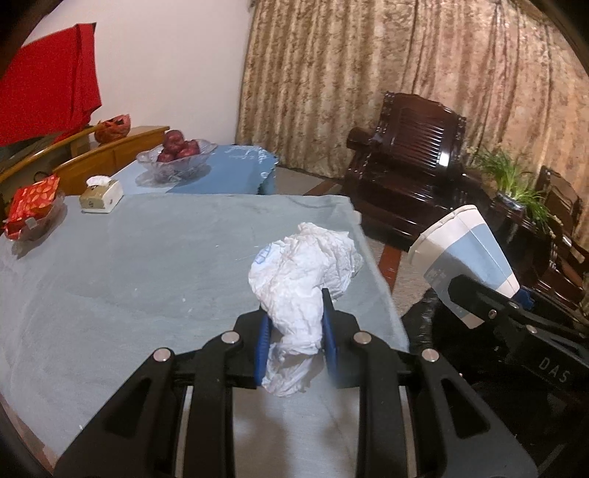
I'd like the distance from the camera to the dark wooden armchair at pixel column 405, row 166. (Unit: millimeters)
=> Estimated at 1552 millimeters.
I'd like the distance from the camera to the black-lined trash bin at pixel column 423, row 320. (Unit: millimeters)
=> Estimated at 258 millimeters.
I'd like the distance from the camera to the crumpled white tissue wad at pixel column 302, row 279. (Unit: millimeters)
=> Estimated at 109 millimeters.
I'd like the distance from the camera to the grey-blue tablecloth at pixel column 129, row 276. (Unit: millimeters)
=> Estimated at 295 millimeters.
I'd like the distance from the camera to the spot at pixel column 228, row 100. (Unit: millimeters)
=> Estimated at 2027 millimeters.
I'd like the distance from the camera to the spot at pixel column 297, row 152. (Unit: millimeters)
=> Estimated at 2220 millimeters.
